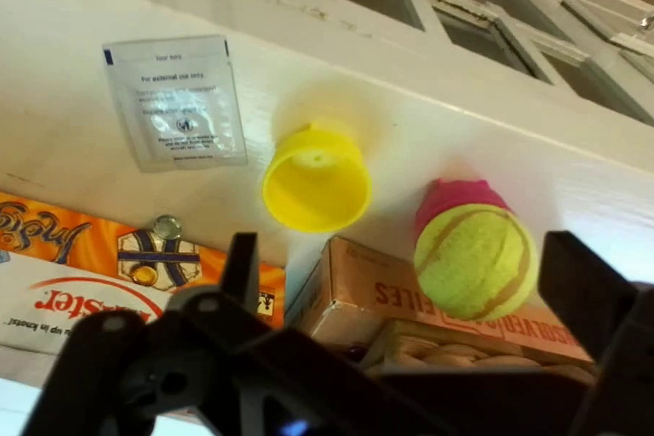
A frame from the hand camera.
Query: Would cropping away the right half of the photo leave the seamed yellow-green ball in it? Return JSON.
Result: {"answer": "no"}
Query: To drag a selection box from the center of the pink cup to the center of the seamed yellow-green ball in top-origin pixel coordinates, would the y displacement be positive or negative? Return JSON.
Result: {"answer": "positive"}
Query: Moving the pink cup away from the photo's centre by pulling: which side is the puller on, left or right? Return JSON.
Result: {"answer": "right"}
